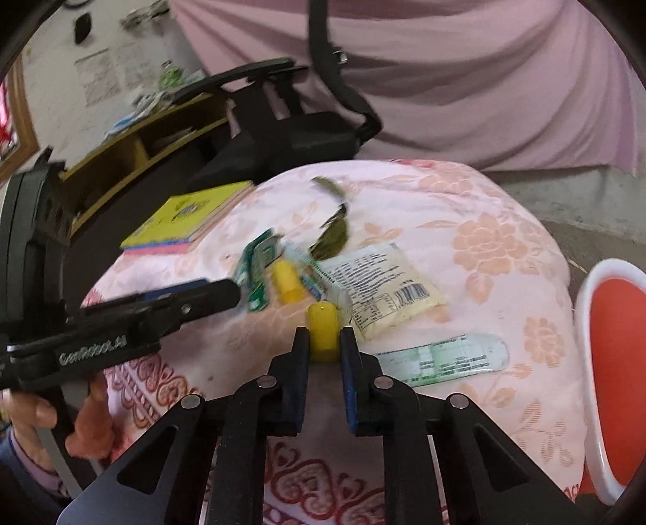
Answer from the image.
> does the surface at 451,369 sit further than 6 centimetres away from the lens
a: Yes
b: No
a
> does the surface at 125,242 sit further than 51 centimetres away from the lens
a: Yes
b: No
b
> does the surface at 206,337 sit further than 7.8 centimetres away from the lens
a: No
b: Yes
b
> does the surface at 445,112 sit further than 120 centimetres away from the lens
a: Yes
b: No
b
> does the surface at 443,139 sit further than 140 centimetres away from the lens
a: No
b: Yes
a
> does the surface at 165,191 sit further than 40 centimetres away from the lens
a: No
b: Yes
b
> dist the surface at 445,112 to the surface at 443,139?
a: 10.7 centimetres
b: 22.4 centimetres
a
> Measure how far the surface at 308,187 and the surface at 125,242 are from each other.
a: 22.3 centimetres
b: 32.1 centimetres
b
